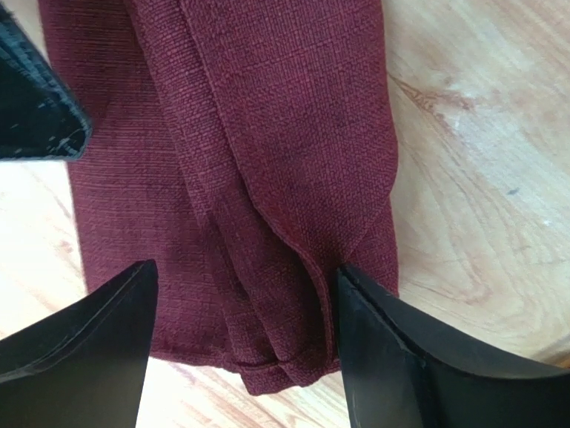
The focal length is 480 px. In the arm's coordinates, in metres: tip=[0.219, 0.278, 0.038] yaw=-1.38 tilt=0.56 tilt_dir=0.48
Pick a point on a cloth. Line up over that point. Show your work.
Cloth: pixel (217, 49)
Going straight down, the gripper lands at: (240, 274)
Offset right in the image ≈ -0.007 m
Offset up in the image ≈ 0.066 m
Image right, in the arm's axes = (cos(yaw), sin(yaw)) = (cos(-1.38), sin(-1.38)) = (0.190, -0.982)
Image up, in the arm's axes = (-sin(yaw), cos(yaw)) = (0.982, 0.190)
Move = offset right × image right + offset up × image up = -0.007 × (0.190, -0.982) + 0.066 × (0.982, 0.190) = (0.063, 0.019) m
Goal = tip + move = (0.219, 0.278) + (0.063, 0.019) = (0.282, 0.297) m
Distance to move = √(0.063² + 0.019²) = 0.066 m
Lined up before the move (within 0.02 m)? 0.066 ≥ 0.02, so no
